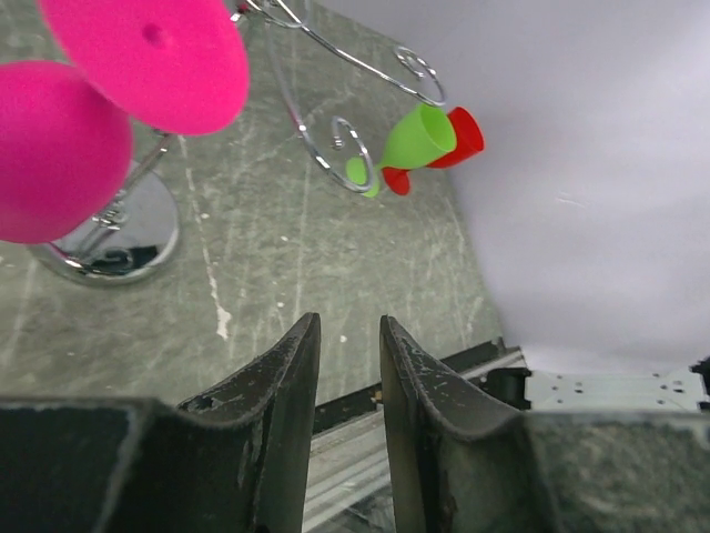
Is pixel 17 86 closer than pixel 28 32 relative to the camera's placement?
Yes

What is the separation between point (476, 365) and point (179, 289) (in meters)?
0.551

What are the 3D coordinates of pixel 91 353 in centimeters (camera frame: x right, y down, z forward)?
(-24.2, 7.8, 39.6)

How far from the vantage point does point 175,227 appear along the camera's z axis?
1.544 ft

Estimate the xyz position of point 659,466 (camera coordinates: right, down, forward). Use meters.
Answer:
(0.024, 0.015, 0.033)

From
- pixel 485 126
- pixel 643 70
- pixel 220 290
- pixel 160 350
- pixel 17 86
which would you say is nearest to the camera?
pixel 17 86

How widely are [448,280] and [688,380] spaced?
16.01 inches

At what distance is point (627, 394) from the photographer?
50.9cm

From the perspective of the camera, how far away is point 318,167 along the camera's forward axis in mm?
681

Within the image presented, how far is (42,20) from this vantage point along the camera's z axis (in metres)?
0.465

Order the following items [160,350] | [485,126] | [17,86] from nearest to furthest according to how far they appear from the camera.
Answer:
[17,86] < [160,350] < [485,126]

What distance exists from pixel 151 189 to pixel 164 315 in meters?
0.137

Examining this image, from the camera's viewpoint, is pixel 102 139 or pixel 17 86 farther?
pixel 102 139

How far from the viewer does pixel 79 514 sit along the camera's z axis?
0.032 metres

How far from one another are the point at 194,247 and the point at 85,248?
0.118 metres

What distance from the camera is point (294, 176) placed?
0.640 m

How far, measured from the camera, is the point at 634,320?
29.85 inches

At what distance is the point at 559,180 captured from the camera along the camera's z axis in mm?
831

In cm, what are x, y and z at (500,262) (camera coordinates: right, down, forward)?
(31.4, -1.5, 92.6)

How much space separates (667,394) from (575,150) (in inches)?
19.30

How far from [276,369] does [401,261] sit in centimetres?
65.7

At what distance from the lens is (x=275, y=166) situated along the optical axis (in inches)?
24.54

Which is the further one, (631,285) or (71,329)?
(631,285)
